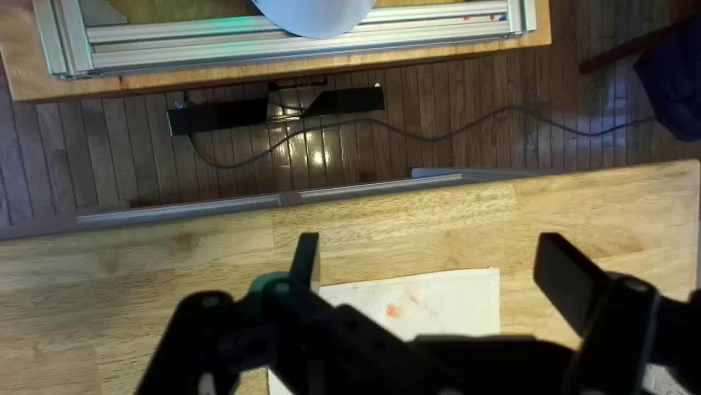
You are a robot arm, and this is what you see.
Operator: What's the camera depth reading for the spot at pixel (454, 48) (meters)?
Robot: 0.486
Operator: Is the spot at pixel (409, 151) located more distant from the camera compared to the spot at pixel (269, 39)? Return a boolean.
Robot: true
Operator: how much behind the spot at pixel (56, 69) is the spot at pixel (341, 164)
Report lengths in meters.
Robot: 1.016
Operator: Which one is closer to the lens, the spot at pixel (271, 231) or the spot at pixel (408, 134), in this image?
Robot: spot at pixel (271, 231)
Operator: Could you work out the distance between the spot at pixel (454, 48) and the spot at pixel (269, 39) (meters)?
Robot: 0.222
